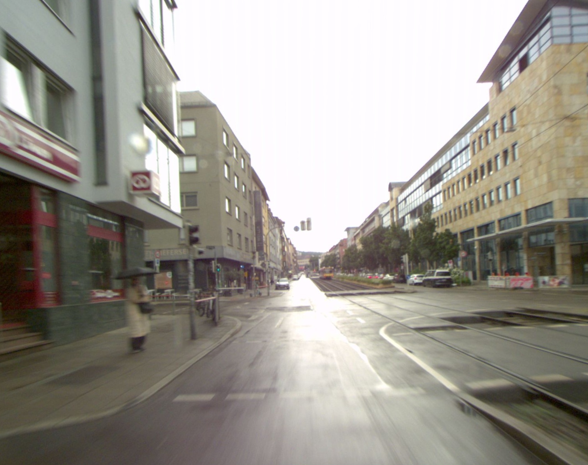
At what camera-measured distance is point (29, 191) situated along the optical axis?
9118 mm

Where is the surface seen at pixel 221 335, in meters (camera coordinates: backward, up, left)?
(-11.02, -3.07, 2.13)

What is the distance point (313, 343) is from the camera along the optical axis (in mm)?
9729

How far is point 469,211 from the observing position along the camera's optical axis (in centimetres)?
4651

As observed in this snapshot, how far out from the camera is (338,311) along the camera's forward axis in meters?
17.3

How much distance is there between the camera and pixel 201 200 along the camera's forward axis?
111 feet

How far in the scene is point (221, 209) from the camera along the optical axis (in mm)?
33633

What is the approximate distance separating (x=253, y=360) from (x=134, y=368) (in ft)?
7.60

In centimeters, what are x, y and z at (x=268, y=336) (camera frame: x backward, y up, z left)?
(-1122, -316, 73)

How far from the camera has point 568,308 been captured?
15.1 metres

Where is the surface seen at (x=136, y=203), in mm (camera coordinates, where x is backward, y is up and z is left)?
(-12524, 861, 5034)

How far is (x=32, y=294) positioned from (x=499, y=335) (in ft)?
36.6

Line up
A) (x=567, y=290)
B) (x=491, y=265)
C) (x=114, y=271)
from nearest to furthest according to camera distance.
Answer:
(x=114, y=271), (x=567, y=290), (x=491, y=265)

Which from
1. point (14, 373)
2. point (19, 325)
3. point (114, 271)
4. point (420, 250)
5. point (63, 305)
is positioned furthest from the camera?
point (420, 250)

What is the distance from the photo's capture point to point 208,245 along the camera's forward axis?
33.2 meters

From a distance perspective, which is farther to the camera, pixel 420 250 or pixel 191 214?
pixel 420 250

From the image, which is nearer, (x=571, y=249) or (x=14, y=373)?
(x=14, y=373)

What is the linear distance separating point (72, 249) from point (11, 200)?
5.99 ft

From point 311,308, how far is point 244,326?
22.8ft

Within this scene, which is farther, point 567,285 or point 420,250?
point 420,250

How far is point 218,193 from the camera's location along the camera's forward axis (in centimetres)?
3379

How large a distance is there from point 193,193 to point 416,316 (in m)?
24.8

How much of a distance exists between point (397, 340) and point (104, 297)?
8908mm
